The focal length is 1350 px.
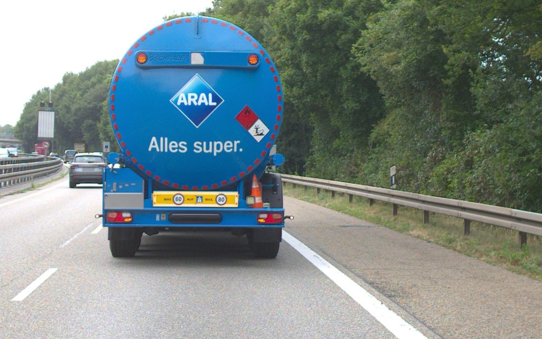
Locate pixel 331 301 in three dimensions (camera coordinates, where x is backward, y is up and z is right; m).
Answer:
(-14.05, -1.37, 0.63)

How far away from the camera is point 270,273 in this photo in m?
17.2

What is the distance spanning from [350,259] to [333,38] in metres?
38.3

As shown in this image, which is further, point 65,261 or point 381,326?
point 65,261

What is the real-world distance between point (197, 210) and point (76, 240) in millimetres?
6404

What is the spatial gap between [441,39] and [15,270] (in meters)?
25.9

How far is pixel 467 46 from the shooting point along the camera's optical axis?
3559cm

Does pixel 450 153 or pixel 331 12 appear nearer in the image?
pixel 450 153

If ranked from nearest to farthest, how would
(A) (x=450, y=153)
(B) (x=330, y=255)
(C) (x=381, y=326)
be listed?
(C) (x=381, y=326) < (B) (x=330, y=255) < (A) (x=450, y=153)

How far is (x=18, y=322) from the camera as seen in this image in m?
12.0

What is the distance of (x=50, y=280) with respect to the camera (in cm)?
1583

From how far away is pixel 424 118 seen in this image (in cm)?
4354

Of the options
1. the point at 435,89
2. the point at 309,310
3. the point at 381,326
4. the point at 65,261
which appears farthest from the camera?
the point at 435,89

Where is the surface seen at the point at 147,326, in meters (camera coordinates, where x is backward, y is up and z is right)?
(-11.86, -1.38, -1.09)

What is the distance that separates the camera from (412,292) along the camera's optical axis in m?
15.1

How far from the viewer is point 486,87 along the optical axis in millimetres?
37159

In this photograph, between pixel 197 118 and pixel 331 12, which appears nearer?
pixel 197 118

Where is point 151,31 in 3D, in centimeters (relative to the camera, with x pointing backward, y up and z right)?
(-1740, 177, -155)

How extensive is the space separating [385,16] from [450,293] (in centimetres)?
3479

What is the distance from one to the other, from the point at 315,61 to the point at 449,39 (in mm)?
17447

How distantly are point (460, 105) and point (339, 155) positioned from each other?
26997mm

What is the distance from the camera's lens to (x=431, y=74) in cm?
4201

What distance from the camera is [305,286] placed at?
1561 centimetres
